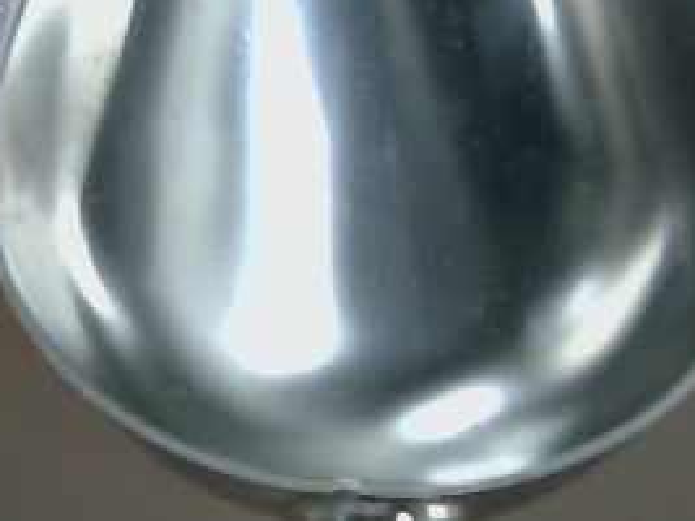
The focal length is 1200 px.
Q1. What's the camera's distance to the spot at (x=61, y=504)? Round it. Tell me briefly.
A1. Seen from the camera, the spot at (x=61, y=504) lies at a depth of 36 centimetres.

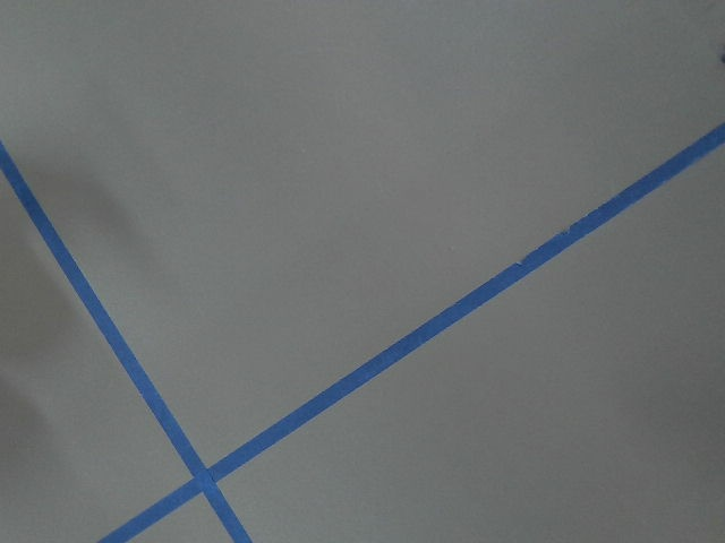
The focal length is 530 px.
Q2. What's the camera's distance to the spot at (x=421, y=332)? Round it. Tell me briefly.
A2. Seen from the camera, the spot at (x=421, y=332) lies at a depth of 32 centimetres.

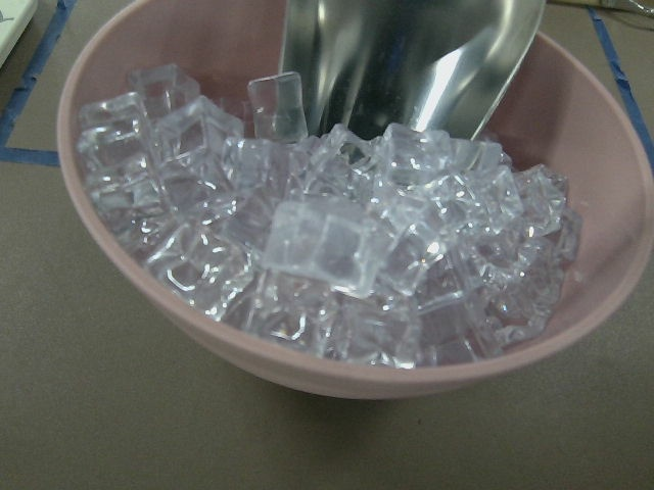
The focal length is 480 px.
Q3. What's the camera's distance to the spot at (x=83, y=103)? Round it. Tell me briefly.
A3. Seen from the camera, the spot at (x=83, y=103) lies at a depth of 17 centimetres.

